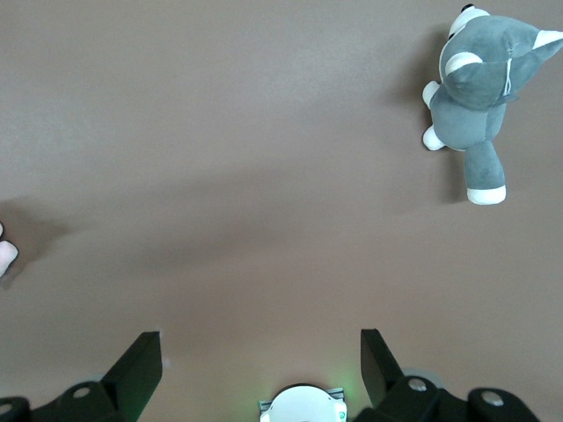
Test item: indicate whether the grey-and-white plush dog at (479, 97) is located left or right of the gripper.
Right!
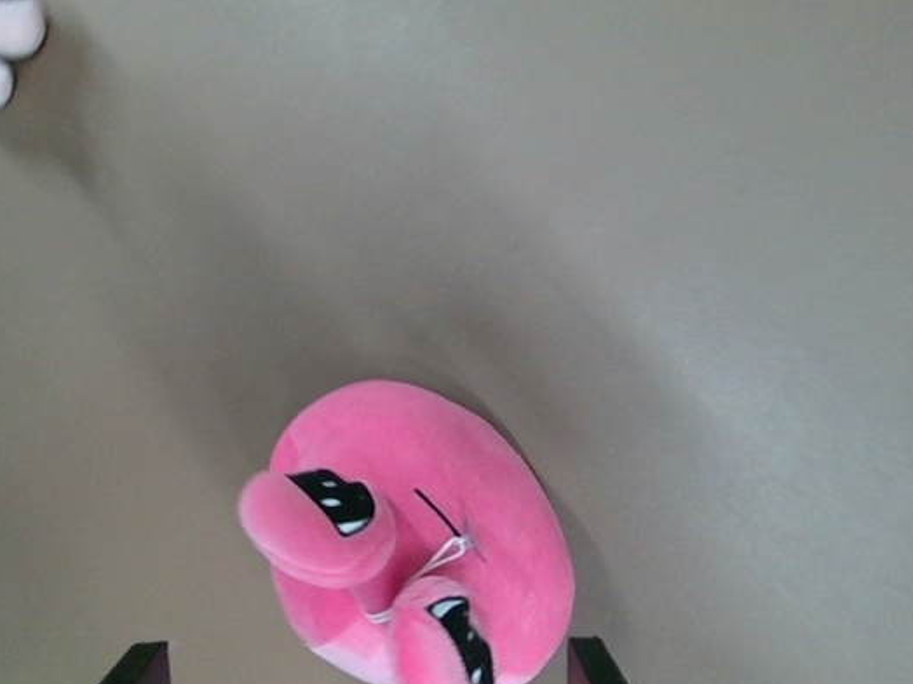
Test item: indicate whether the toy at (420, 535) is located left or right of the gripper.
Right!
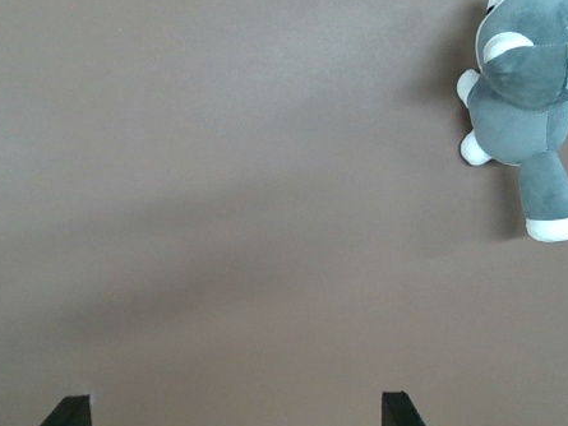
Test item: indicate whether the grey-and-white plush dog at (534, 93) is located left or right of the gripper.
Right!
